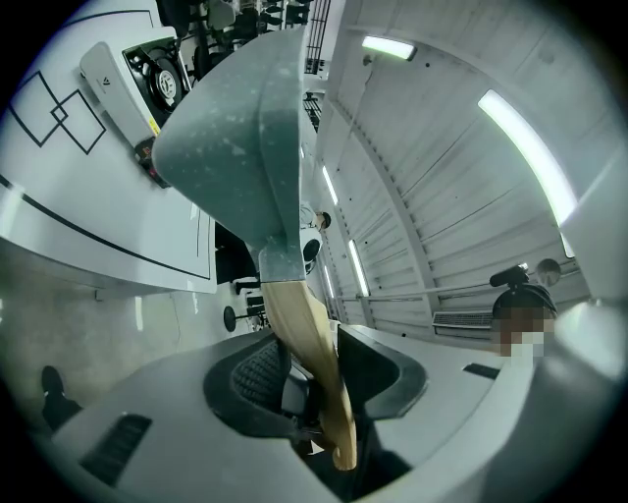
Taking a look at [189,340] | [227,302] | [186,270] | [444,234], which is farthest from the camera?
[227,302]

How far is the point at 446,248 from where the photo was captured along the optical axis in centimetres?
141.1

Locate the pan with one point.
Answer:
(225, 138)

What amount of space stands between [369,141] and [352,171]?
85.4 cm

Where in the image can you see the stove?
(157, 74)

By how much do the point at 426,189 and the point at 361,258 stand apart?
2.295 m

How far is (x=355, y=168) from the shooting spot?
9.747 feet

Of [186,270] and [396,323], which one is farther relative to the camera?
[396,323]

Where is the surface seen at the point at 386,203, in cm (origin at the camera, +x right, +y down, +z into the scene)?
(125.9, -83.9, 234.6)

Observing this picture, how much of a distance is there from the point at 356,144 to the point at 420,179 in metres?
1.511

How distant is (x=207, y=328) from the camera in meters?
1.497

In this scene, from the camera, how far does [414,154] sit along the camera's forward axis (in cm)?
152.5

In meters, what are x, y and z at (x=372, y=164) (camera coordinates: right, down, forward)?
(0.979, -1.458, 2.153)

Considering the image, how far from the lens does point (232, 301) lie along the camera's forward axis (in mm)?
2442

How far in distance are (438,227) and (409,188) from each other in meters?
0.692

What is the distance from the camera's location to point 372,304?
133.48 inches

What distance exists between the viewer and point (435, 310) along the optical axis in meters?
1.523

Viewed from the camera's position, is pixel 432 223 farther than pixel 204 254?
Yes

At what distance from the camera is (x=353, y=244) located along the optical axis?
3065 mm
